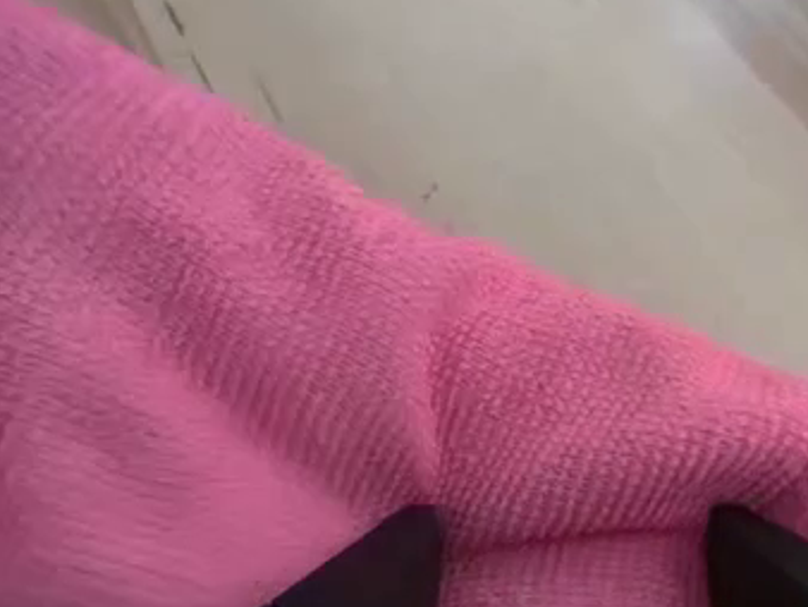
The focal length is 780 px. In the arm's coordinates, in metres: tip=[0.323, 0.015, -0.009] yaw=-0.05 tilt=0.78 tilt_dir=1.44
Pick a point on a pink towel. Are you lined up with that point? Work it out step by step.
Pink towel: at (586, 424)
Going straight down, the gripper lands at: (584, 534)
Offset right in the image ≈ -0.002 m
Offset up in the image ≈ 0.011 m
Image right, in the arm's axes = (cos(yaw), sin(yaw)) = (cos(-0.05), sin(-0.05)) = (0.999, -0.050)
Image up, in the arm's axes = (-sin(yaw), cos(yaw)) = (0.050, 0.999)
Move = offset right * image right + offset up * image up = -0.002 * (0.999, -0.050) + 0.011 * (0.050, 0.999) = (-0.001, 0.011) m
New position = tip + move = (0.323, 0.015) + (-0.001, 0.011) = (0.322, 0.026) m
Length of the move = sqrt((-0.001)^2 + 0.011^2) = 0.011 m
Lined up (within 0.02 m)? 0.011 < 0.02, so yes
